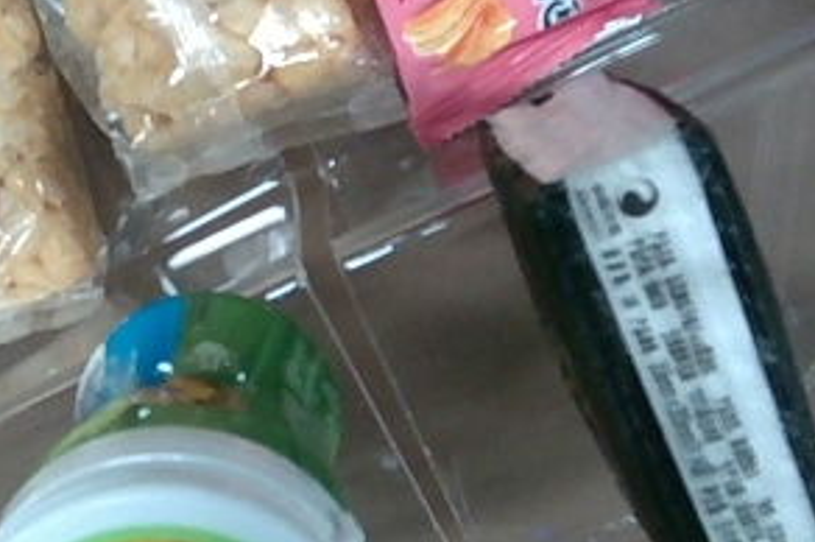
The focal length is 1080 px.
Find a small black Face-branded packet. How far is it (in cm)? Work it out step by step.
Pixel: (640, 258)
Edge pixels: (569, 379), (778, 301)
Apparent span = √((778 - 569)² + (379 - 301)²) = 223 px
Actual span ≈ 3.2 cm
Depth = focal length · actual span / apparent span = 1080 · 3.2 / 223 = 15.5 cm
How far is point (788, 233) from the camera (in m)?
0.288
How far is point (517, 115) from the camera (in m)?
0.189
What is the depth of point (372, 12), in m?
0.226
